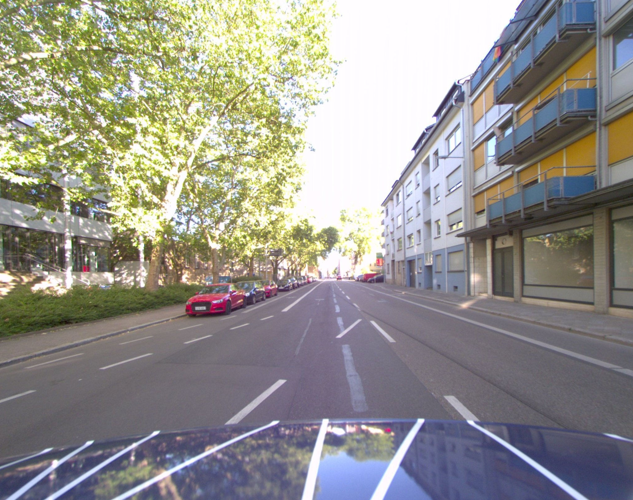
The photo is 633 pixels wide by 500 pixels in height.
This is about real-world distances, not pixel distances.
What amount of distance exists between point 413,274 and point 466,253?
13790mm

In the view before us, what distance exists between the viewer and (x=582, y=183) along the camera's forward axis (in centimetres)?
899

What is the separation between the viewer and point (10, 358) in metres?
6.50

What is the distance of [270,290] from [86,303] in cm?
1225

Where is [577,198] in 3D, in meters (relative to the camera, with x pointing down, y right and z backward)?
(-1.60, 8.40, -8.94)

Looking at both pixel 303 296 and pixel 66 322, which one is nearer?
pixel 66 322

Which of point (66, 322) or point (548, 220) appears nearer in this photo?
point (66, 322)

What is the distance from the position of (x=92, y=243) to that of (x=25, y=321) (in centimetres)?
2174

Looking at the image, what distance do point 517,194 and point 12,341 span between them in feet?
62.3

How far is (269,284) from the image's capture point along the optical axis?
75.0 ft

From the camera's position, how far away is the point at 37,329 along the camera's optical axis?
8.48m

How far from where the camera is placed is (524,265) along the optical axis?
1232 cm

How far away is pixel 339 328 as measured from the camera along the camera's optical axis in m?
8.59

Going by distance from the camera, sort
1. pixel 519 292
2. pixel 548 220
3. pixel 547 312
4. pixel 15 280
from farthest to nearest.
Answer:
pixel 15 280
pixel 519 292
pixel 548 220
pixel 547 312

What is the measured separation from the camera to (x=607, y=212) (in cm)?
863

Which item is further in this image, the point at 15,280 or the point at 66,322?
the point at 15,280

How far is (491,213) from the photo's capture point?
41.1ft

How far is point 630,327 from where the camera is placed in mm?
7147

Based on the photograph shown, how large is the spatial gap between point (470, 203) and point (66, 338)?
1969cm

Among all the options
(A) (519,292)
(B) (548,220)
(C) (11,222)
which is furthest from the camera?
(C) (11,222)

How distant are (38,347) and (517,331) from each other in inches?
520

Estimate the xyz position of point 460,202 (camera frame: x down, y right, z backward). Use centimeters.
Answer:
(-304, 951, -1853)

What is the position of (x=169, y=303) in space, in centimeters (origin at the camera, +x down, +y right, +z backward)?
(296, -788, -1536)
